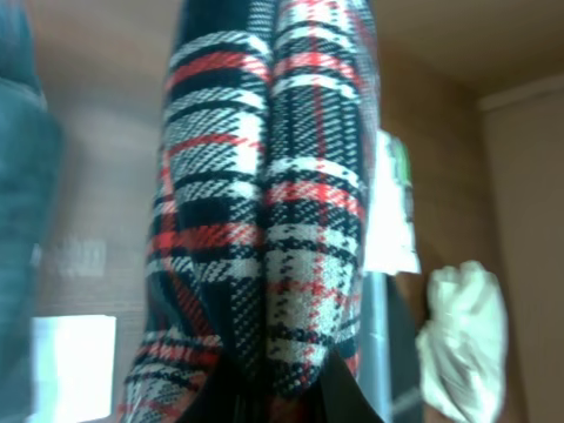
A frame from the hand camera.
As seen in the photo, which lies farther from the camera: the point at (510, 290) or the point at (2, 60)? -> The point at (510, 290).
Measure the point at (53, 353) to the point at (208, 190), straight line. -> 9.0 inches.
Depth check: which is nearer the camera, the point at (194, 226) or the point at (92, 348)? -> The point at (194, 226).
